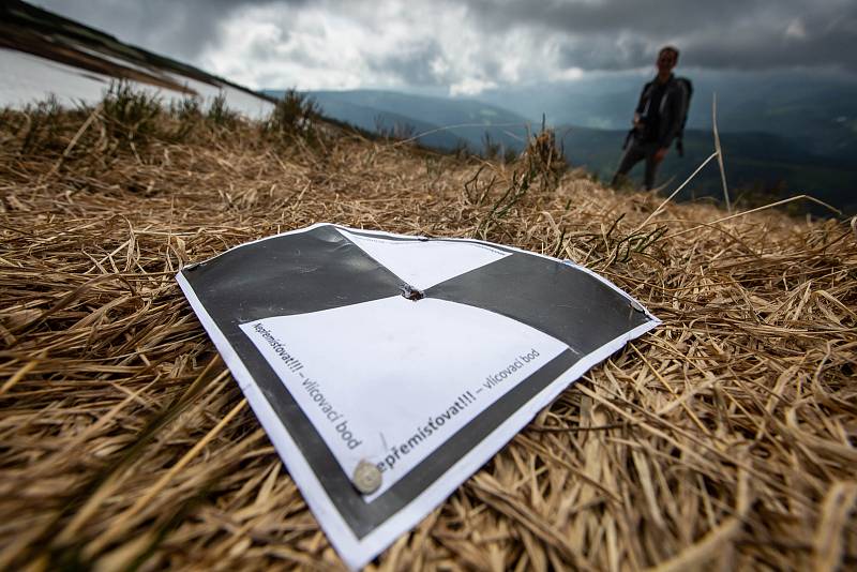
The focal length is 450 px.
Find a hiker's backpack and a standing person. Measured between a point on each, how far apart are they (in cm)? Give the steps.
Hiker's backpack: pixel (683, 119), depth ≈ 470.8 cm
Standing person: pixel (656, 119), depth ≈ 464.2 cm
Offset in the image plane ≈ 32.7 cm
Depth offset = 470.8 − 464.2 = 6.6 cm
Straight-line distance = √(offset in the image plane² + depth offset²) = √(32.7² + 6.6²) = 33.4 cm
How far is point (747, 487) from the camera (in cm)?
122.4
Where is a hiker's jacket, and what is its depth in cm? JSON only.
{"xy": [662, 111], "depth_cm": 454.6}
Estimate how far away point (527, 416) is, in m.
1.330
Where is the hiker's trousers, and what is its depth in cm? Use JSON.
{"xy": [636, 157], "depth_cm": 483.4}
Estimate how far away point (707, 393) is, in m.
1.397
